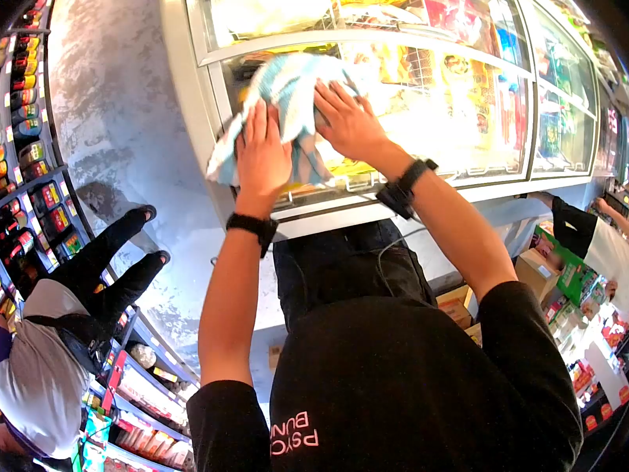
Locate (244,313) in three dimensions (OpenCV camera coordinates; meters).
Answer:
(-0.086, 0.095, 0.279)

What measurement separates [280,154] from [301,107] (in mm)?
86

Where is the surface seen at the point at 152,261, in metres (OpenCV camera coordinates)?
(-0.929, 0.135, 1.163)

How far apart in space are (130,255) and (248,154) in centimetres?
144.4

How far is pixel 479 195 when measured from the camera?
0.721 meters

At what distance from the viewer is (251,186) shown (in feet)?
1.113

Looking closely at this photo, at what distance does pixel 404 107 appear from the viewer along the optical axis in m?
0.637

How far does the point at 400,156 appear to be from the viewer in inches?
12.44

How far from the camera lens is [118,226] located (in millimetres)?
853

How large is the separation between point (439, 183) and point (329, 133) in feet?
0.633

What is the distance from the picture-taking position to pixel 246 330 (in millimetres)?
278

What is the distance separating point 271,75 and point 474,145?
0.645 metres

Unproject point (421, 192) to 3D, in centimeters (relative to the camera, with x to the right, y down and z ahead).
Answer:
(14.4, -6.0, 29.9)

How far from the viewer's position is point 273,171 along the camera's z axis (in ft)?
1.148

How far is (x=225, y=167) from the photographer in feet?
1.293

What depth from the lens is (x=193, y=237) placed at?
1367 millimetres
